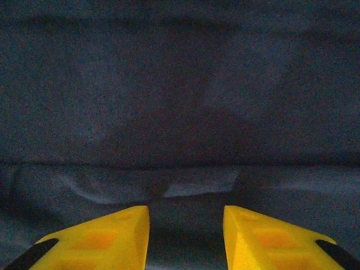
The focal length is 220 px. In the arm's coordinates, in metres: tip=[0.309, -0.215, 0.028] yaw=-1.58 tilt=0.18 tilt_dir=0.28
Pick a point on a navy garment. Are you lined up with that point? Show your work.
Navy garment: at (180, 101)
Spot straight below the gripper: (186, 204)
Gap right in the picture ≈ -0.002 m
Gap up in the picture ≈ 0.048 m
Picture right, in the arm's axes = (cos(yaw), sin(yaw)) = (cos(-1.58), sin(-1.58)) = (-0.009, -1.000)
Picture up, in the arm's axes = (-sin(yaw), cos(yaw)) = (1.000, -0.009)
Move = gap right · picture right + gap up · picture up = -0.002 · (-0.009, -1.000) + 0.048 · (1.000, -0.009) = (0.048, 0.002) m
New position = tip + move = (0.309, -0.215) + (0.048, 0.002) = (0.357, -0.213) m
Length of the move = √(0.048² + 0.002²) = 0.048 m
Lined up (within 0.02 m)? 0.048 ≥ 0.02, so no
